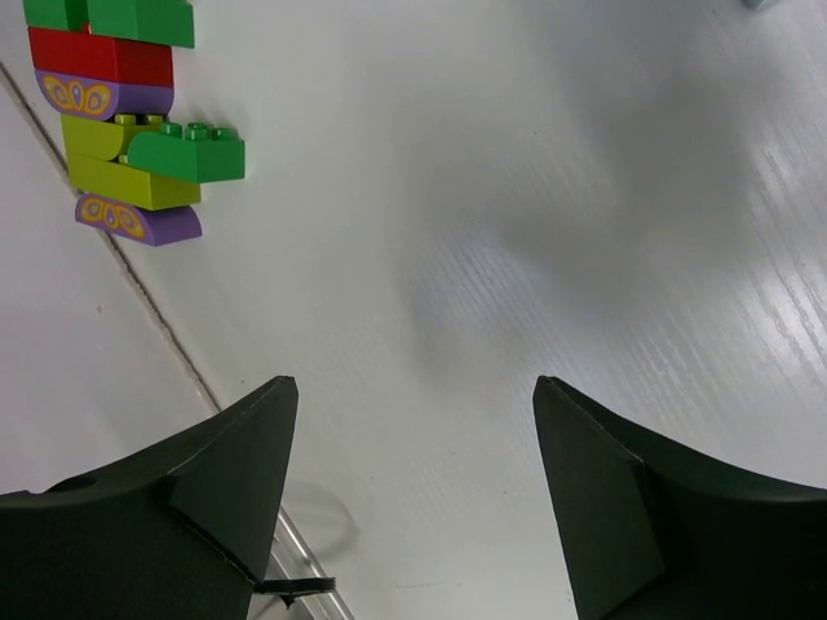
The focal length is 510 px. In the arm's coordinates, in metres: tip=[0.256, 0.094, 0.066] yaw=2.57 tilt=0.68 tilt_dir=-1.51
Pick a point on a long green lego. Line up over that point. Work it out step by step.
Long green lego: pixel (199, 154)
Going straight down, the gripper lands at: (499, 309)
Error right in the picture ~ -0.137 m
Error up in the picture ~ 0.065 m
Picture right, in the arm's axes = (cos(yaw), sin(yaw)) = (cos(2.57), sin(2.57)) = (-0.841, 0.541)
Picture up, in the arm's axes = (-sin(yaw), cos(yaw)) = (-0.541, -0.841)
Move = error right * picture right + error up * picture up = -0.137 * (-0.841, 0.541) + 0.065 * (-0.541, -0.841) = (0.080, -0.129) m
Goal = tip + move = (0.256, 0.094) + (0.080, -0.129) = (0.336, -0.035) m
Length of the move = sqrt(0.080**2 + (-0.129)**2) = 0.152 m
Lined up before moving (within 0.02 m)? 0.152 >= 0.02, so no
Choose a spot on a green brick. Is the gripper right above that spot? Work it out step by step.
Green brick: pixel (162, 22)
Going straight down, the gripper lands at: (499, 309)
Error right in the picture ~ -0.160 m
Error up in the picture ~ 0.123 m
Picture right, in the arm's axes = (cos(yaw), sin(yaw)) = (cos(2.57), sin(2.57)) = (-0.841, 0.541)
Picture up, in the arm's axes = (-sin(yaw), cos(yaw)) = (-0.541, -0.841)
Move = error right * picture right + error up * picture up = -0.160 * (-0.841, 0.541) + 0.123 * (-0.541, -0.841) = (0.068, -0.190) m
Goal = tip + move = (0.256, 0.094) + (0.068, -0.190) = (0.324, -0.096) m
Length of the move = sqrt(0.068**2 + (-0.190)**2) = 0.202 m
Lined up (within 0.02 m)? 0.202 >= 0.02, so no
